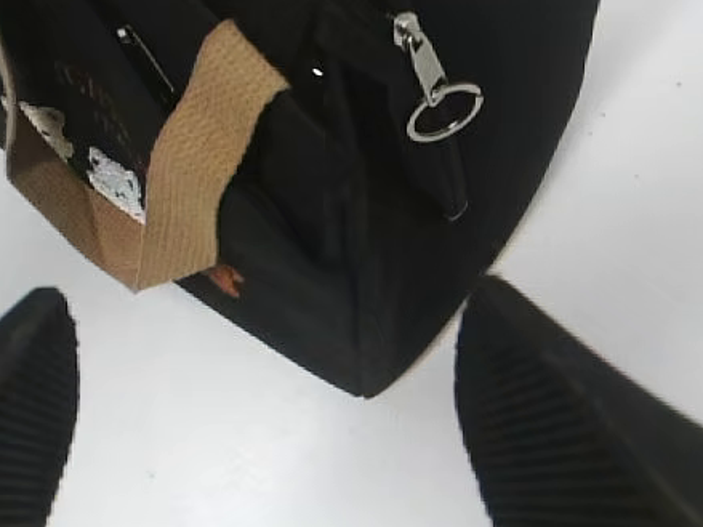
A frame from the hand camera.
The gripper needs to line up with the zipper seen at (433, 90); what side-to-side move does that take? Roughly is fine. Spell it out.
five centimetres right

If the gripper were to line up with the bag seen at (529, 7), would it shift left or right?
right

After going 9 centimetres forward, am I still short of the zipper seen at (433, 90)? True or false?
true

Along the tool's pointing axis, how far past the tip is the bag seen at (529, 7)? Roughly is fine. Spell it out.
twelve centimetres

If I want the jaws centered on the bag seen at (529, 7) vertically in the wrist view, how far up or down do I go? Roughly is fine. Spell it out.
three centimetres up

